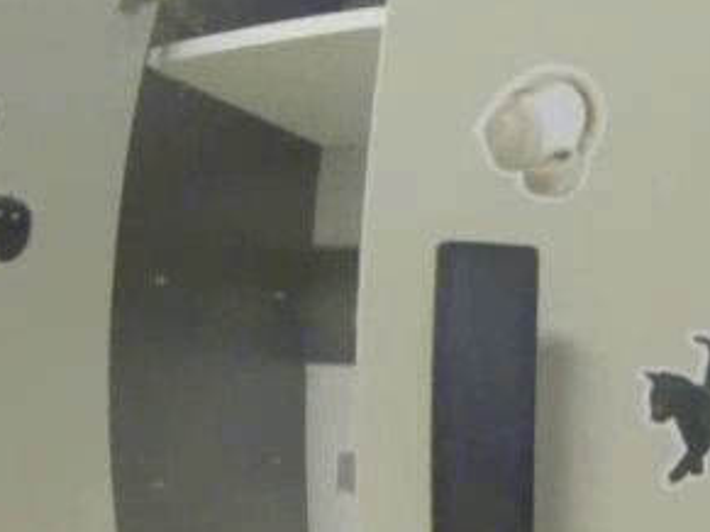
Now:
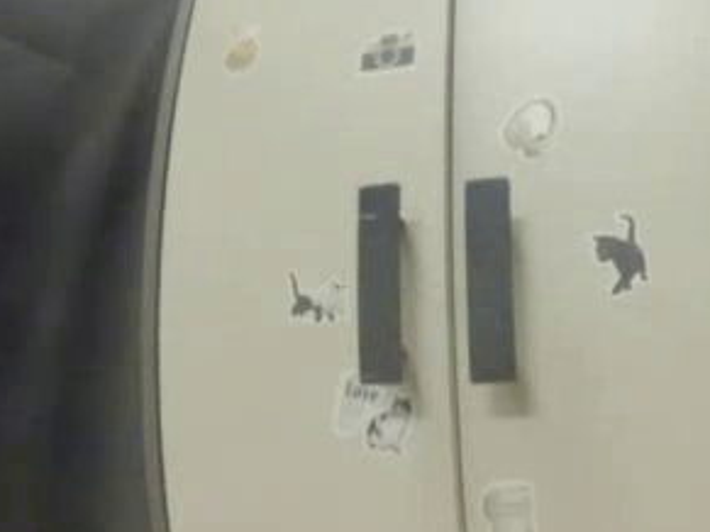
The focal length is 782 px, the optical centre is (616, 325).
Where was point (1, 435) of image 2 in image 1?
out of view
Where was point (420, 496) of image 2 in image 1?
out of view
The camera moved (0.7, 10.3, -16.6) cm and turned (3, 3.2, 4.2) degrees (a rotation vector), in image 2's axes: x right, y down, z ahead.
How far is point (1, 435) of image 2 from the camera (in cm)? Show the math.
In image 1: out of view, so can't triangulate
Estimated depth ≈ 74.7 cm
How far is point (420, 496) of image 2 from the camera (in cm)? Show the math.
In image 1: out of view, so can't triangulate
Estimated depth ≈ 49.3 cm
